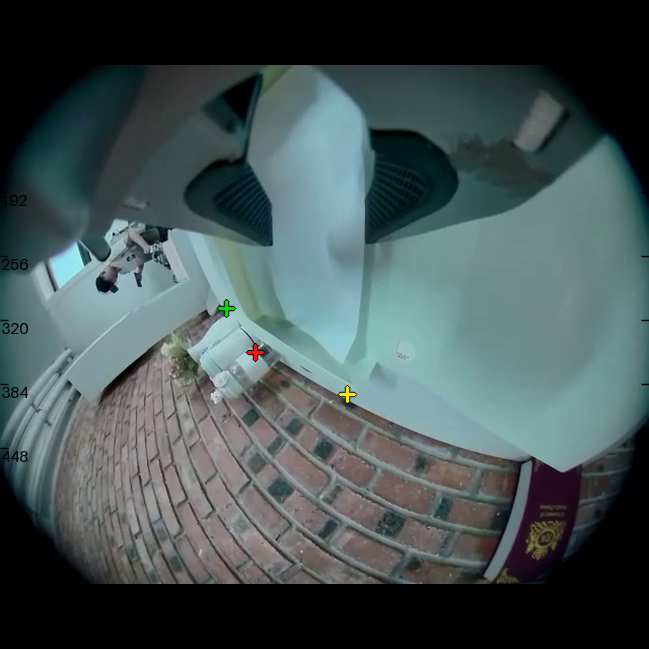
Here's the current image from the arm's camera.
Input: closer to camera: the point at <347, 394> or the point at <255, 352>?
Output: The point at <347, 394> is closer to the camera.
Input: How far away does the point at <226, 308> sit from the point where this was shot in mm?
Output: About 521 mm.
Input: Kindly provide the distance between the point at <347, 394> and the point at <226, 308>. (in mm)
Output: About 508 mm.
